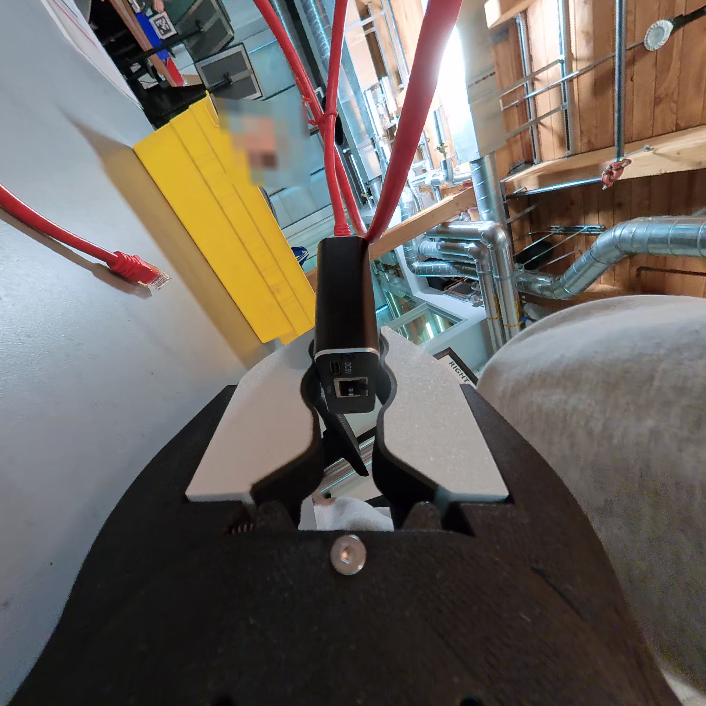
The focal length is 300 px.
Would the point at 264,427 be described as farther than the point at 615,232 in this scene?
No

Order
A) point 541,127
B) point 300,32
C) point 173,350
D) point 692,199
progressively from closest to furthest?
point 173,350 → point 692,199 → point 541,127 → point 300,32

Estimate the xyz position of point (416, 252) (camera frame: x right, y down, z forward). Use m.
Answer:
(0.899, -1.428, 4.221)

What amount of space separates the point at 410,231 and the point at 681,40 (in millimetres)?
1929

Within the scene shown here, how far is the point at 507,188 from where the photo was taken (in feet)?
9.441

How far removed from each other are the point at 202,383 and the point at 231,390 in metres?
0.119

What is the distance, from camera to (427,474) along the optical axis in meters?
0.067

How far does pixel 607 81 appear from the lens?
6.967 ft

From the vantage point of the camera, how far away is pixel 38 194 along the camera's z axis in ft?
0.454

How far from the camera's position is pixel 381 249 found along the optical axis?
2.990 metres

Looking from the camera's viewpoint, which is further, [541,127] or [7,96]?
[541,127]

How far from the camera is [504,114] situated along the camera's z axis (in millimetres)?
2833

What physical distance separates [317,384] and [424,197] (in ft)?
15.301

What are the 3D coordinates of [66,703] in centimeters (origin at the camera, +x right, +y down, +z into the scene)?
(-3.5, 4.3, 3.7)

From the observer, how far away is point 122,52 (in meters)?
2.495

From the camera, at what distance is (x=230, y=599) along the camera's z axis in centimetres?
4.5

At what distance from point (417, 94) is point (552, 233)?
3.713m
